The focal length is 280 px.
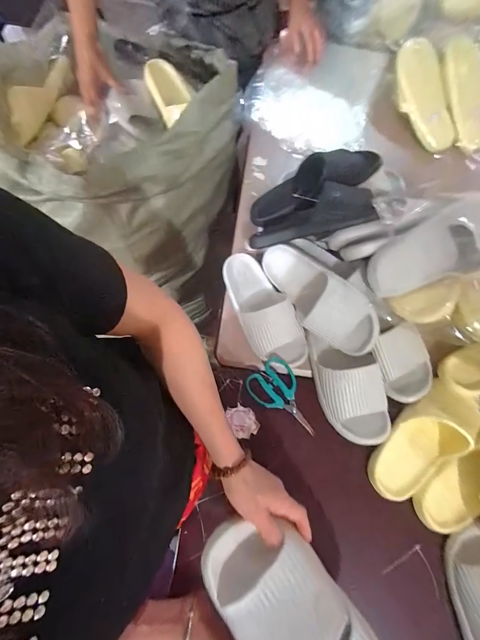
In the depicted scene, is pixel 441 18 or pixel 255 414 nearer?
pixel 255 414

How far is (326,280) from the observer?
0.489 meters

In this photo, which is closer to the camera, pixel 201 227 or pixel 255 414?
pixel 255 414

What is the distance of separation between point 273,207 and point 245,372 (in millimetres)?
344

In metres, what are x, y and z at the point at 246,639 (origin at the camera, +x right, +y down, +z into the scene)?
(0.006, 0.323, 0.286)

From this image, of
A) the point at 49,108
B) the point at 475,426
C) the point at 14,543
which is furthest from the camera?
the point at 49,108

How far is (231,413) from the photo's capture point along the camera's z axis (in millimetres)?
526

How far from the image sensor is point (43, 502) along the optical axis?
14.5 centimetres

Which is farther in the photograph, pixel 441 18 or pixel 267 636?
pixel 441 18

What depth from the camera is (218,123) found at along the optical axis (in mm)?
678

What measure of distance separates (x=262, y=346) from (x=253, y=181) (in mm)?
401

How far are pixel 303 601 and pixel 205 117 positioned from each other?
2.725 ft

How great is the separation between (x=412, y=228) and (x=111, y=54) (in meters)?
0.874

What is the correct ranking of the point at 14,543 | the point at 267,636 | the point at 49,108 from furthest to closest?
the point at 49,108, the point at 267,636, the point at 14,543

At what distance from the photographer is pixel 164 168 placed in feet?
1.968

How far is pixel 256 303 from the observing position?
1.881ft

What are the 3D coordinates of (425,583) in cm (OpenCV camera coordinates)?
(30.3, 43.1, 46.3)

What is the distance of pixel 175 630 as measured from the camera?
308 millimetres

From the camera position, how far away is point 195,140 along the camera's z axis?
0.613m

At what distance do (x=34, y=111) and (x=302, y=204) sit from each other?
2.307 ft

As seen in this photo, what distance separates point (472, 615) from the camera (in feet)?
1.420

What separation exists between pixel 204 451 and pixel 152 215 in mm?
534

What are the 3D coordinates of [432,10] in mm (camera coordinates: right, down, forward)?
(479, -771, 706)
